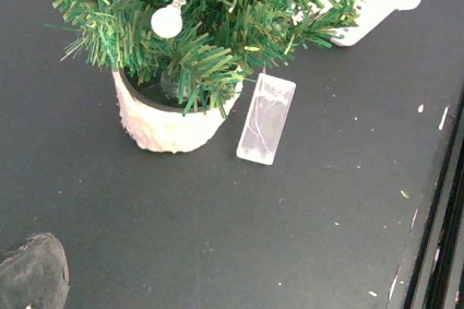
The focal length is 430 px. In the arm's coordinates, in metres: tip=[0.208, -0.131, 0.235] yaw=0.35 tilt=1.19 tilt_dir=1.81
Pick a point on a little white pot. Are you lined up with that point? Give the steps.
Little white pot: pixel (161, 129)
Going straight down, the gripper lands: below the picture
Error right in the picture: about -0.039 m
Error up in the picture: about 0.171 m
Picture right, in the arm's axes = (cos(yaw), sin(yaw)) = (cos(0.35), sin(0.35)) = (0.939, 0.343)
Picture up, in the arm's axes = (-sin(yaw), cos(yaw)) = (-0.343, 0.939)
Move = error right * picture right + error up * picture up = -0.039 * (0.939, 0.343) + 0.171 * (-0.343, 0.939) = (-0.095, 0.147) m
New position = tip + move = (0.208, -0.131) + (-0.095, 0.147) = (0.113, 0.016) m
Distance to move = sqrt((-0.095)^2 + 0.147^2) = 0.175 m
Lined up (within 0.02 m)? 0.175 >= 0.02, so no
